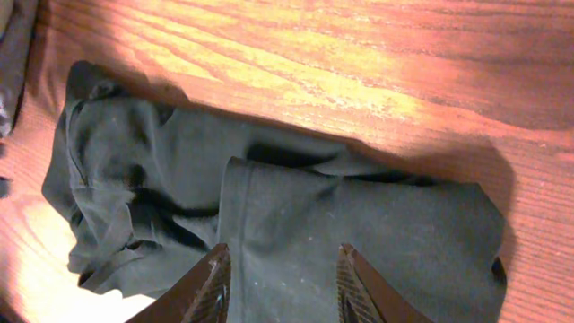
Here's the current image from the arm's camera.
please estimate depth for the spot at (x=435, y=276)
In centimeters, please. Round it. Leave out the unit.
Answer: 18
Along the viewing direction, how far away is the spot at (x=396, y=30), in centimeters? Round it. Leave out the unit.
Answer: 20
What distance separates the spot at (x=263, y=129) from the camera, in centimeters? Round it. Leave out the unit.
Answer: 24
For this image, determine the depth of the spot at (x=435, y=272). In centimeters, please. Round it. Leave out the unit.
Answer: 17
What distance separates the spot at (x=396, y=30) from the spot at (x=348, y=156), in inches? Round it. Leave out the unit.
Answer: 4
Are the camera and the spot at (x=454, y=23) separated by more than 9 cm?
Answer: Yes
